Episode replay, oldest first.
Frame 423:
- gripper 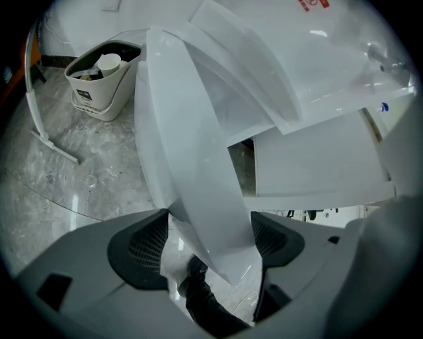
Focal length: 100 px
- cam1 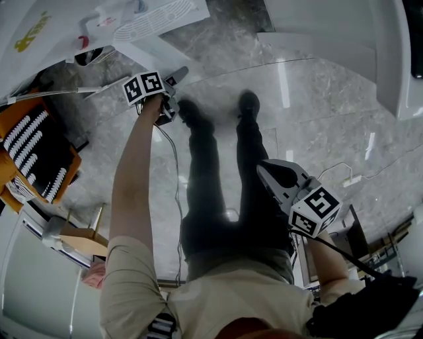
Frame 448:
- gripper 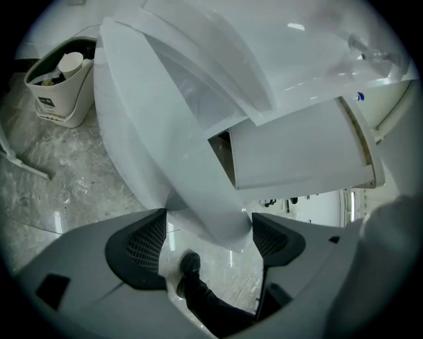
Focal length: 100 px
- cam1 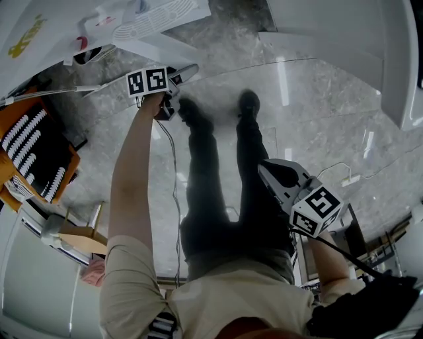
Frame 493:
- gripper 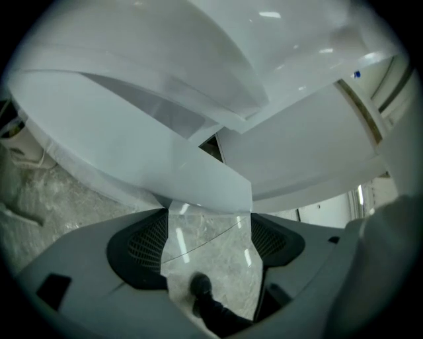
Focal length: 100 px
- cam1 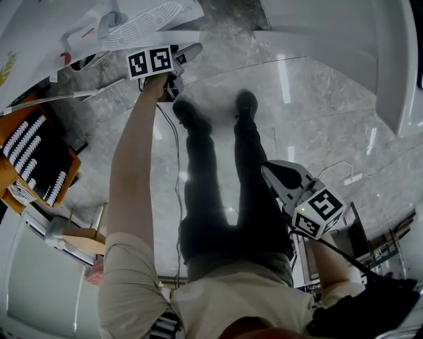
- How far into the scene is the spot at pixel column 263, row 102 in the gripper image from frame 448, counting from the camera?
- It's roughly 12.3 cm from the lens.
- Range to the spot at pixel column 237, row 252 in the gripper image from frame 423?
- 6.6 cm from the camera.
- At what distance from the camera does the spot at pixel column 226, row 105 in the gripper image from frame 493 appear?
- About 8.4 cm from the camera.
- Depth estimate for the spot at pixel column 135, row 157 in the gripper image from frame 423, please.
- Its depth is about 34.1 cm.
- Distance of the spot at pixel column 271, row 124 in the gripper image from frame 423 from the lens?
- Maybe 22.8 cm.
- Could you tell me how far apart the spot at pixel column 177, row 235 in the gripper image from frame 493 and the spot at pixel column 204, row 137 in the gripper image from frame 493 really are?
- Looks like 41.5 cm.
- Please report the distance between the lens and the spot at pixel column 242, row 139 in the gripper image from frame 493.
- It's roughly 39.4 cm from the lens.
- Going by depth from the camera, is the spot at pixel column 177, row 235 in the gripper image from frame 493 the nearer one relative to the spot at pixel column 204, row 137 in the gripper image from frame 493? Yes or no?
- No.
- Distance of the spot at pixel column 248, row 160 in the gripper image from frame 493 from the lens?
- Around 37.6 cm.
